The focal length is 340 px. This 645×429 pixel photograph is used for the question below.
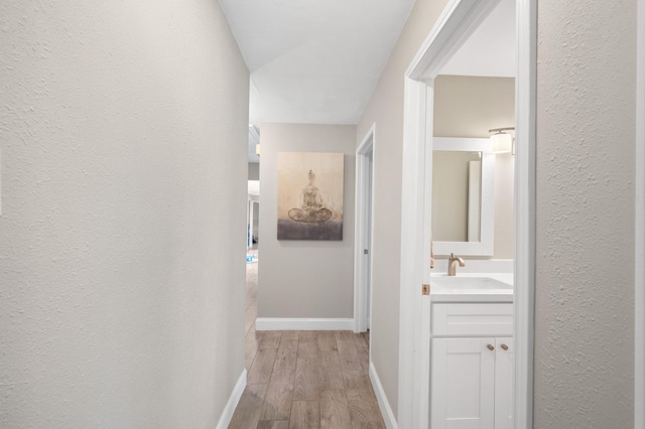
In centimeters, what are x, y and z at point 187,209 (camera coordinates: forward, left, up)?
(138, 54, 2)

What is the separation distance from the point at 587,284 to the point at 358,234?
3.21m

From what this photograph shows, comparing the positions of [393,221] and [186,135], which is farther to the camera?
[393,221]

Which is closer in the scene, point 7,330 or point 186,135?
point 7,330

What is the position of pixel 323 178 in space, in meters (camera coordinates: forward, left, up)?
(3.86, -0.01, 0.40)

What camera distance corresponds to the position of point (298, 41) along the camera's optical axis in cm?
215

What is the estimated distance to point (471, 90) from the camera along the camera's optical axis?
8.63 feet

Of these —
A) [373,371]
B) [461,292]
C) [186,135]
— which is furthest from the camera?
[373,371]

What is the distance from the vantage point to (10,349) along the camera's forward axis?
570 mm

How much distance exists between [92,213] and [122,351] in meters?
0.39

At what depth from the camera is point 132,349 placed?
3.15ft

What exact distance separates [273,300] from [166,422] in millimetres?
2704

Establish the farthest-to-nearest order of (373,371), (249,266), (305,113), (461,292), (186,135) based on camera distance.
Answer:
(249,266)
(305,113)
(373,371)
(461,292)
(186,135)

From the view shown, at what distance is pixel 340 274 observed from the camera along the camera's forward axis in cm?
392

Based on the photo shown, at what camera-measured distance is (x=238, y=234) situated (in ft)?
7.58

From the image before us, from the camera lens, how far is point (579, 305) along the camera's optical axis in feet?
2.15

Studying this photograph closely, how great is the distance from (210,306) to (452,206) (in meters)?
1.89

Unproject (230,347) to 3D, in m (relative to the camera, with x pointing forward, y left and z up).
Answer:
(2.15, 0.58, -0.84)

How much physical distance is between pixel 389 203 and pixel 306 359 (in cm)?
176

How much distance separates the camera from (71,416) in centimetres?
72

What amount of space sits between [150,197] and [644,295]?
1.17 metres

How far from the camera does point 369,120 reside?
309 cm

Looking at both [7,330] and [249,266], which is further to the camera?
[249,266]
